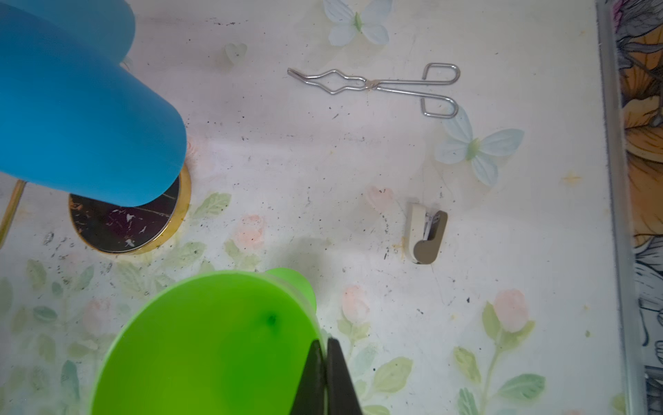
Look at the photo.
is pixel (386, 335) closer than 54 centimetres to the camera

Yes

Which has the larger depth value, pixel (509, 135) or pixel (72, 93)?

Pixel (509, 135)

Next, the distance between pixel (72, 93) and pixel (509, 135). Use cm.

Approximately 41.6 centimetres

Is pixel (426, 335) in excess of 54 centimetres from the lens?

No

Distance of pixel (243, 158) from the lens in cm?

Approximately 32.3 centimetres

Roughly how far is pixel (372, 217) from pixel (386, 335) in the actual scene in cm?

Approximately 13.6 centimetres

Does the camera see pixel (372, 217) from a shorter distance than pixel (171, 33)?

Yes

